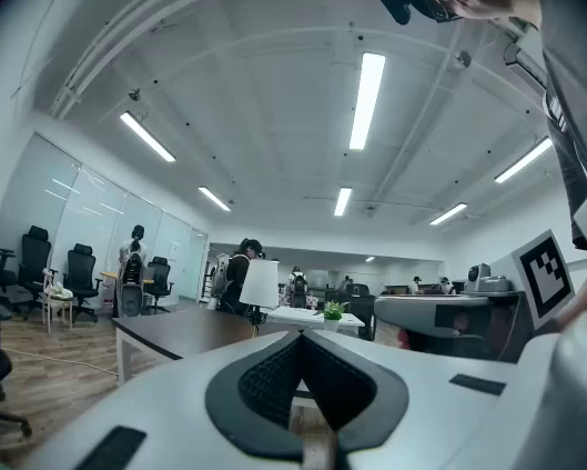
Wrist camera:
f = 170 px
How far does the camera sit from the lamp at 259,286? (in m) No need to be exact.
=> 0.61 metres
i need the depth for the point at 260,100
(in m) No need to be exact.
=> 2.32 metres
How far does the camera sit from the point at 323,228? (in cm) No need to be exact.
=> 526 centimetres
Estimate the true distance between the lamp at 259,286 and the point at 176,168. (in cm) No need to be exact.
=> 470 centimetres
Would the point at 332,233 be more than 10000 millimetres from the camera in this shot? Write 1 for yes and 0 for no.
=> 0
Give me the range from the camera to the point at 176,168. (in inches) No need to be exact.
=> 148 inches
